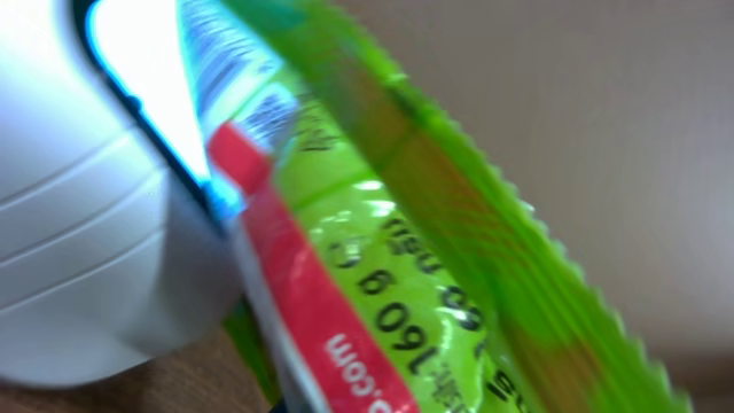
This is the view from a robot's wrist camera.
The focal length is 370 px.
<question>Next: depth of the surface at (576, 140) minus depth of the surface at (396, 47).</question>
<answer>49 millimetres</answer>
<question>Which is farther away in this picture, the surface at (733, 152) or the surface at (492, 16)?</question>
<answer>The surface at (733, 152)</answer>
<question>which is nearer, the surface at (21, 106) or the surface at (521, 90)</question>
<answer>The surface at (21, 106)</answer>
